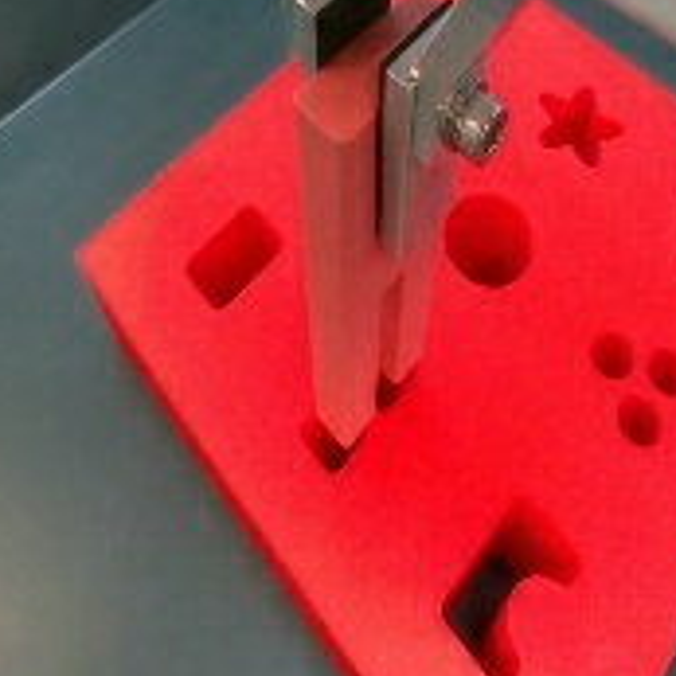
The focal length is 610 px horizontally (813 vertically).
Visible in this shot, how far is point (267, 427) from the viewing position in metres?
0.213

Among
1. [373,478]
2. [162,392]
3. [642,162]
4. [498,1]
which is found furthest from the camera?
[642,162]

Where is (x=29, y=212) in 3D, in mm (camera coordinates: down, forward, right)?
(-49, 319, -162)

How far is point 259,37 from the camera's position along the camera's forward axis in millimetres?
369

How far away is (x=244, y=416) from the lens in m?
0.215

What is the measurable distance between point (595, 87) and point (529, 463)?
0.475ft

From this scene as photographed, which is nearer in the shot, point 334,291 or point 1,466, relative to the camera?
point 334,291

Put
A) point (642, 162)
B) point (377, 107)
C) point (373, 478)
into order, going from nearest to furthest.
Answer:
point (377, 107)
point (373, 478)
point (642, 162)

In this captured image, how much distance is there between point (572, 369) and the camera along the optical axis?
217 millimetres

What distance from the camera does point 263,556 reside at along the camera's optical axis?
244mm

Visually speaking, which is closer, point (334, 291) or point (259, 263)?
point (334, 291)

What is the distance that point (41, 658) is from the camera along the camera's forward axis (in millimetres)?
234

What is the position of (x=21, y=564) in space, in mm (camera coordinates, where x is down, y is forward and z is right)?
(69, 248, -128)

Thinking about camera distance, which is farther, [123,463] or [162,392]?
[123,463]

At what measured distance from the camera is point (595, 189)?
0.249m

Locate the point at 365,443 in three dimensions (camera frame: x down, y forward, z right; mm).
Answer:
(27, 209, 9)

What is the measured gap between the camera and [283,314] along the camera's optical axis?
23.1 cm

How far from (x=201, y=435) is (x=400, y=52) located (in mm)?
127

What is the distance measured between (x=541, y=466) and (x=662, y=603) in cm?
4.6

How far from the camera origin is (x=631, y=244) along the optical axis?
23.7cm

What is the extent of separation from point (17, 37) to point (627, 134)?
32.0cm

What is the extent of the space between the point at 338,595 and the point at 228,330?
0.275ft

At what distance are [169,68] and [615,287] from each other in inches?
10.43
